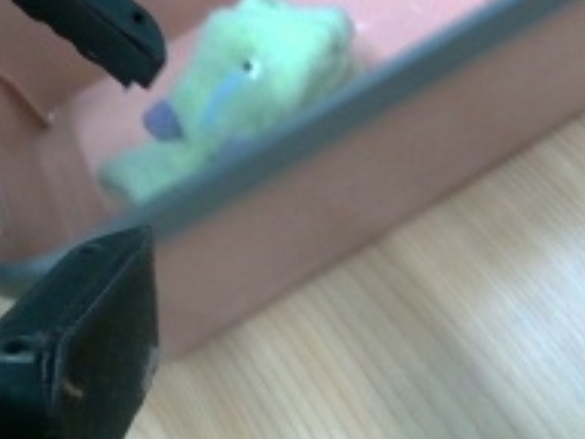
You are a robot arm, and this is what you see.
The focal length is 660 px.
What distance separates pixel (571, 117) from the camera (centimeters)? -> About 26.5cm from the camera.
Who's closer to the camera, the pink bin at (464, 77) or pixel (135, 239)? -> Pixel (135, 239), by the look of it.
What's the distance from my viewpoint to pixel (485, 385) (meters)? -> Pixel (485, 385) sits about 0.219m away.
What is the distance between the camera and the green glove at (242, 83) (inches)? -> 10.4in from the camera.
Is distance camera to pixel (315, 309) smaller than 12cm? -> Nope
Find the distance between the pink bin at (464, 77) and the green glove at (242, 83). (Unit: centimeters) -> Roughly 9.2cm in a straight line.
